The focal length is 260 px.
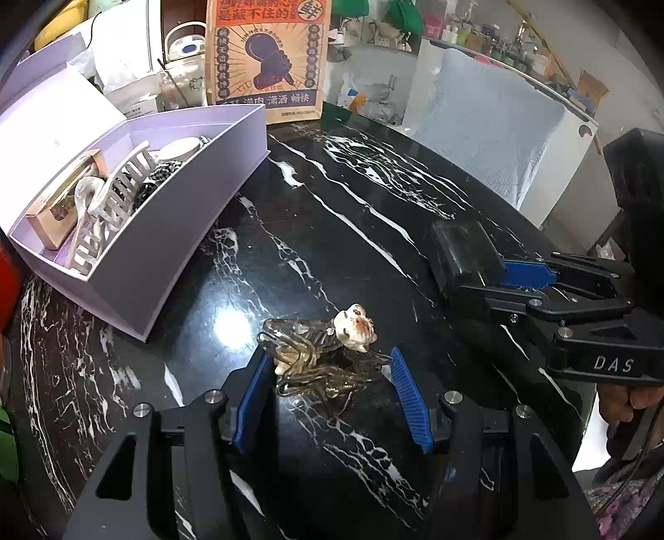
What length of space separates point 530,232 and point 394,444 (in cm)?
26.4

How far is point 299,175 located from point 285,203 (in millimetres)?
44

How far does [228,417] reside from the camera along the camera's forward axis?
67 millimetres

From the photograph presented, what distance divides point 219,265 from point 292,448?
117 millimetres

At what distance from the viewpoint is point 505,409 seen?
11.2 centimetres

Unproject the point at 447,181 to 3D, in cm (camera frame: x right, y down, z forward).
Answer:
(13.0, -11.1, 24.7)

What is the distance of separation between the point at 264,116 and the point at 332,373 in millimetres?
236

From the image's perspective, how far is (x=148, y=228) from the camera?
0.108 m

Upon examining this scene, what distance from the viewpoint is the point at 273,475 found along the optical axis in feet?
0.294

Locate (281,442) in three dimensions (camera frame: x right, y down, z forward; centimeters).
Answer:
(-2.3, 7.5, 10.0)

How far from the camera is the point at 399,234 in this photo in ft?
0.609

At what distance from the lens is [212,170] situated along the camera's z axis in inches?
6.08

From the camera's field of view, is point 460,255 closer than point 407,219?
Yes

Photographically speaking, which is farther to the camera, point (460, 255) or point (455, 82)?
point (455, 82)

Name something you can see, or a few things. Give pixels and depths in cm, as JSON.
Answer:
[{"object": "hair clip", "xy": [319, 353], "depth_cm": 9.4}]

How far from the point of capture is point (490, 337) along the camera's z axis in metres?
0.140

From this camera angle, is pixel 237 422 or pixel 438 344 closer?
pixel 237 422

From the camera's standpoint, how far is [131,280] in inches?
3.99
